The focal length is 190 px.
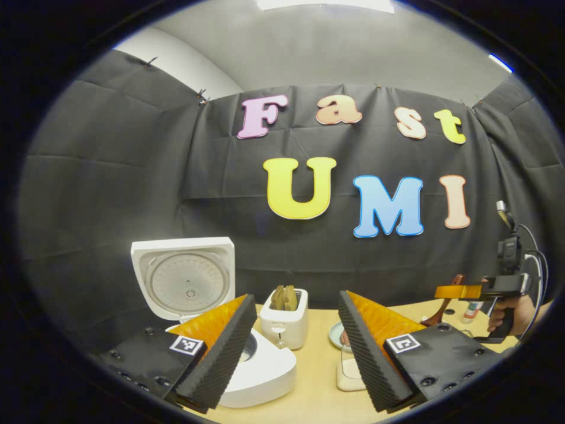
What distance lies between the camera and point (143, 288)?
0.316 metres

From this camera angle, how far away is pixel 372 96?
0.820m

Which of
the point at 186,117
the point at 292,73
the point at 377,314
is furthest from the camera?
the point at 292,73

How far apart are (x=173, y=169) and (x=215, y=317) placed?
110.8cm

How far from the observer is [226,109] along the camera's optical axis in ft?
3.488

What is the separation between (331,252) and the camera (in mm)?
850

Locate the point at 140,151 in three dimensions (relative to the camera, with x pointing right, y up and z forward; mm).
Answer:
(-748, 357, 726)

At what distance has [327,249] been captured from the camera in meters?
0.855

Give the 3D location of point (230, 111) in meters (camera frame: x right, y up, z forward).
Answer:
(-0.359, 0.763, 1.051)

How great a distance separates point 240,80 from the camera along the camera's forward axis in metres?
2.384

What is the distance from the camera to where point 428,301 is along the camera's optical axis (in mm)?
680

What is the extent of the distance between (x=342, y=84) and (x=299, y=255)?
3.905 feet

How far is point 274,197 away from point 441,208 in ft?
2.849

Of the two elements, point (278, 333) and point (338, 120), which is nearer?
point (278, 333)

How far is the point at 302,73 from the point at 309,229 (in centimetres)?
275.0

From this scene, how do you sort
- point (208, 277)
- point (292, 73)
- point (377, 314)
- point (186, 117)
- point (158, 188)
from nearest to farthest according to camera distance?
point (377, 314), point (208, 277), point (158, 188), point (186, 117), point (292, 73)

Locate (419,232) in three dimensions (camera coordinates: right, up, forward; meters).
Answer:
(0.666, -0.111, 0.729)

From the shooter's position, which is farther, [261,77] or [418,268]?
[261,77]

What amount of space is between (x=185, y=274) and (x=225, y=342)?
0.388 metres

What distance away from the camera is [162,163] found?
0.871m

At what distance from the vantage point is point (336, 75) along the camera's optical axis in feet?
6.370

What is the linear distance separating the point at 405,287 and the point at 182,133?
5.440 feet

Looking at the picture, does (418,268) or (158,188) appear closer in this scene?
(418,268)
